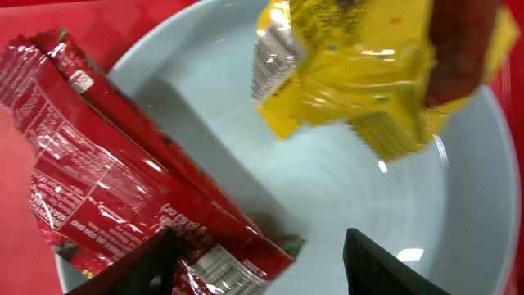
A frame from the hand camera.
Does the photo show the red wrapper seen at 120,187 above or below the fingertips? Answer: above
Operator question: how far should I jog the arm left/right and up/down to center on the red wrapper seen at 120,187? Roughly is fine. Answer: 2 inches to the left / 1 inch up
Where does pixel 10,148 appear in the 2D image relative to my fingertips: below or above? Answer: above
